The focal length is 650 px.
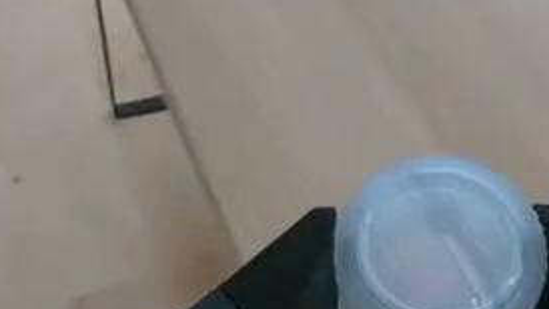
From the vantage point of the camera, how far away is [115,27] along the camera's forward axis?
0.462 metres

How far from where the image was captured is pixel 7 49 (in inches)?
17.36

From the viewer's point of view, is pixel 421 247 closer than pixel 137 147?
Yes

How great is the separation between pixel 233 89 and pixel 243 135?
2.1 cm

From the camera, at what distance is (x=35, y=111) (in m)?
0.408

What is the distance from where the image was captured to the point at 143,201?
371 millimetres

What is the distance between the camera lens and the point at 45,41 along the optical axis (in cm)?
44.8

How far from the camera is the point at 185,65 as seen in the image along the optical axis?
23.2 centimetres

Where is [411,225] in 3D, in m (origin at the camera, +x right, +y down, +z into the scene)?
(0.021, 0.011, 0.096)

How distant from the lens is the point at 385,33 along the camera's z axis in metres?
0.252

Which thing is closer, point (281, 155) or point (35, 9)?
point (281, 155)

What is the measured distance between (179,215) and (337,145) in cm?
17.4

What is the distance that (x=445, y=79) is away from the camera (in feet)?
0.778

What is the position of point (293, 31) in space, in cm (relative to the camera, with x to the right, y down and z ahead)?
(0.8, -4.7, 24.9)

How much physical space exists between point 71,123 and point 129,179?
5.6 centimetres

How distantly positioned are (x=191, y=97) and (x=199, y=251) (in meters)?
0.148

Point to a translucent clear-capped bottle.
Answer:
(435, 281)

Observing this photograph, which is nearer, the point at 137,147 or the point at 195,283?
the point at 195,283
